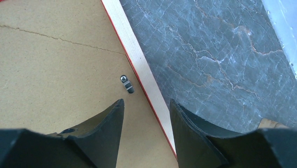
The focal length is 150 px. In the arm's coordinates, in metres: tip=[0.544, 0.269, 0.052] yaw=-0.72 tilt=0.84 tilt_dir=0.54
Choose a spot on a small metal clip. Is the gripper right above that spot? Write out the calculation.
Small metal clip: at (127, 84)
Where the gripper would land: (138, 96)
Offset right in the picture ≈ -0.014 m
Offset up in the picture ≈ 0.016 m
Picture right, in the arm's axes = (cos(yaw), sin(yaw)) = (cos(-0.72), sin(-0.72)) = (0.752, -0.659)
Picture up, in the arm's axes = (-sin(yaw), cos(yaw)) = (0.659, 0.752)
Move = offset right * picture right + offset up * picture up = -0.014 * (0.752, -0.659) + 0.016 * (0.659, 0.752) = (0.000, 0.021) m
Target = tip + move = (0.544, 0.269) + (0.000, 0.021) = (0.544, 0.290) m
Length of the move = sqrt(0.000^2 + 0.021^2) = 0.021 m
Lined up (within 0.02 m)? 0.021 >= 0.02, so no
